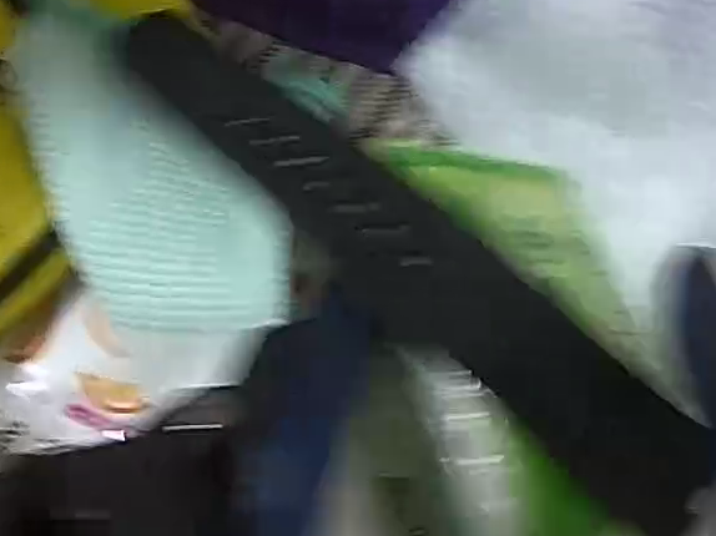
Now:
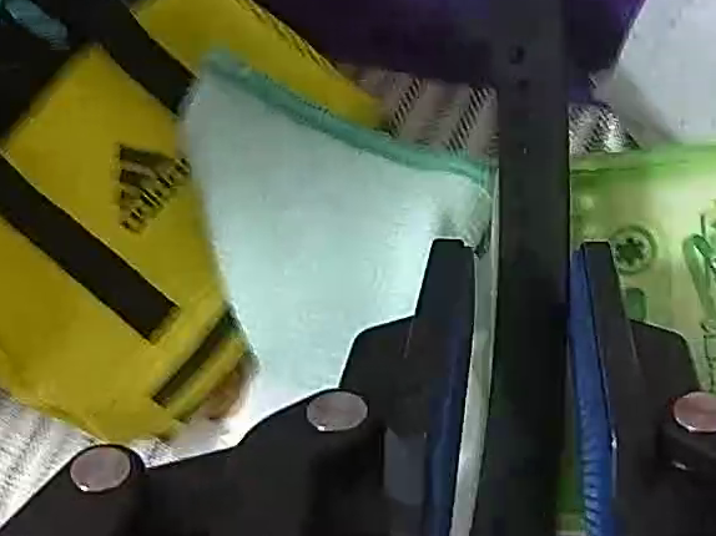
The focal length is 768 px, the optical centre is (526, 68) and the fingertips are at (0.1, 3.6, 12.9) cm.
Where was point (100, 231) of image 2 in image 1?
out of view
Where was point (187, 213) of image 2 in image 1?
[13, 126]
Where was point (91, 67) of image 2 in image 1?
out of view
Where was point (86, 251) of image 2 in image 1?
out of view
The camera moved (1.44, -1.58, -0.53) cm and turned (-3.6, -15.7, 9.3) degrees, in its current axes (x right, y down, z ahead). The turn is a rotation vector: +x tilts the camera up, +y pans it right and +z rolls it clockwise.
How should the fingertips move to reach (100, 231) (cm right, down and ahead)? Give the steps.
Match in image 1: out of view, so can't triangulate
Depth ≈ 14.7 cm
Right of the camera ≈ -9.3 cm
Down from the camera ≈ 3.6 cm
Offset = (right, down, depth) − fingertips = (-9.3, 3.6, 14.7) − (0.1, 3.6, 12.9) = (-9.4, 0.0, 1.8) cm
If I closed now, would that point be between the fingertips? no
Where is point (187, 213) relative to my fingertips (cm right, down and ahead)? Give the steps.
Match in image 1: (13, 126)
Lens distortion: too large to triangulate
Depth ≈ 15.5 cm
Right of the camera ≈ -7.4 cm
Down from the camera ≈ 3.2 cm
Offset = (right, down, depth) − fingertips = (-7.4, 3.2, 15.5) − (0.1, 3.6, 12.9) = (-7.5, -0.4, 2.6) cm
If I closed now, would that point be between the fingertips? no
